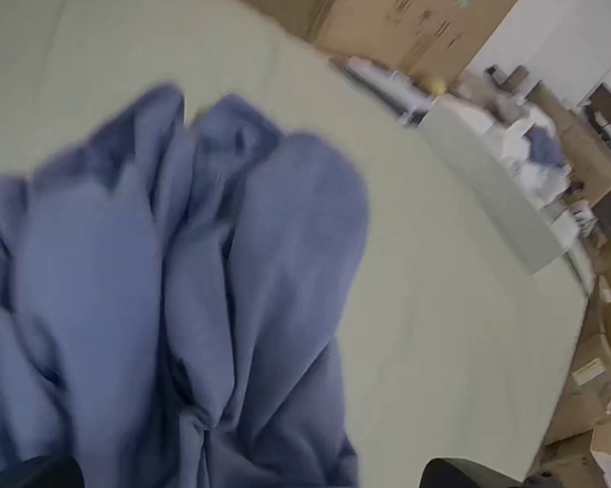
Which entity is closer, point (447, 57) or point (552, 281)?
point (552, 281)

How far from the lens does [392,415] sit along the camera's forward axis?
19.9 centimetres

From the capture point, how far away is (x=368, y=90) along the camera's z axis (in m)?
0.517

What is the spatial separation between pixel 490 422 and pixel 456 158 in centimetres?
37.3

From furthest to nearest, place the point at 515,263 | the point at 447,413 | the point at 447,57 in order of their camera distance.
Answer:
the point at 447,57, the point at 515,263, the point at 447,413

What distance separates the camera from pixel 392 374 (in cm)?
21.8

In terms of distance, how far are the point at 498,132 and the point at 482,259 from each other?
212 millimetres

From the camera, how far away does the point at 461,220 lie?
15.92 inches

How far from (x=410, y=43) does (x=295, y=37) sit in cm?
26.3

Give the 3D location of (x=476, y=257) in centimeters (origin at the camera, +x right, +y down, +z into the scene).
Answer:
(19.2, 1.0, 37.1)

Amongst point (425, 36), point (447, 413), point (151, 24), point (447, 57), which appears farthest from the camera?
point (447, 57)

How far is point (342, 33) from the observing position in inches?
21.89

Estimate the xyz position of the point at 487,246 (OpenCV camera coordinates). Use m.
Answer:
(0.223, -0.003, 0.404)

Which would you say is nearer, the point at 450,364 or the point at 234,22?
the point at 450,364

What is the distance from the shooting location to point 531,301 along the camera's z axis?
393mm

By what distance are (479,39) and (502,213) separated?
0.582 meters

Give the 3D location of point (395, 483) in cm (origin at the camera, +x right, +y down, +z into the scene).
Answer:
(5.7, 13.6, 17.1)

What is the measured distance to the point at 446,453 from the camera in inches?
7.86

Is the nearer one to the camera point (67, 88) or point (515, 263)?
point (67, 88)

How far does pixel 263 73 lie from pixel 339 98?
10.5 centimetres

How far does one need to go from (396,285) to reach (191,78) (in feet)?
0.879

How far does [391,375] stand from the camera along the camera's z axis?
0.217 metres

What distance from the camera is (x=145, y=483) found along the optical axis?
10.6 cm
